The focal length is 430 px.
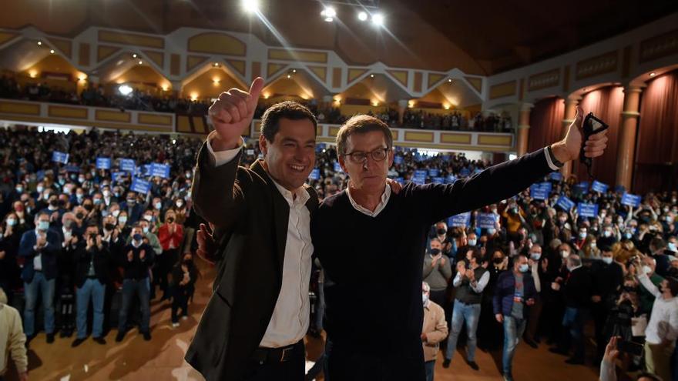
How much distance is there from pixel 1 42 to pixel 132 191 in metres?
20.5

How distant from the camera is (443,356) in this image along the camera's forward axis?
6.33 m

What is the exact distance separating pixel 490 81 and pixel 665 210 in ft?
56.6

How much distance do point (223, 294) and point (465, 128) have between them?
82.2 ft

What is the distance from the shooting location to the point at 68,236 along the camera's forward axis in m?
6.59

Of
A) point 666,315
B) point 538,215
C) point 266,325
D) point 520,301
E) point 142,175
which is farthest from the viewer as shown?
point 142,175

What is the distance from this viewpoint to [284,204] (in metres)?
1.67

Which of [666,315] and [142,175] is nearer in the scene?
[666,315]

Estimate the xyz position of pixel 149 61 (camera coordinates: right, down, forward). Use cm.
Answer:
(-1080, -736, 2444)

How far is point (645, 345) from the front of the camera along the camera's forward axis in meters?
5.06

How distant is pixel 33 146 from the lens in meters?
14.7

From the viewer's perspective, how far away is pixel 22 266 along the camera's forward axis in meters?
6.02

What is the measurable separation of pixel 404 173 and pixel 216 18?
57.1 feet

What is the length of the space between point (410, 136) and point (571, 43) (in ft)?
29.7

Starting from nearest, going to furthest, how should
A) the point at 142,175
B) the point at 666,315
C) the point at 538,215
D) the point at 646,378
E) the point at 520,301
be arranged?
the point at 646,378 < the point at 666,315 < the point at 520,301 < the point at 538,215 < the point at 142,175

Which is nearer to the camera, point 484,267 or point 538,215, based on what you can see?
point 484,267

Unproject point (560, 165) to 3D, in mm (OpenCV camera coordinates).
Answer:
(872, -100, 1692)

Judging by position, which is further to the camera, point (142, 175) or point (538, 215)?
point (142, 175)

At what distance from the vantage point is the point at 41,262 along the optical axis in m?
5.93

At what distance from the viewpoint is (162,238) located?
301 inches

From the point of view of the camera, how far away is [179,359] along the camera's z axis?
225 inches

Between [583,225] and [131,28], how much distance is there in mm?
25270

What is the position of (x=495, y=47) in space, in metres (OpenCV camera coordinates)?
(8.79, -8.04, 24.11)
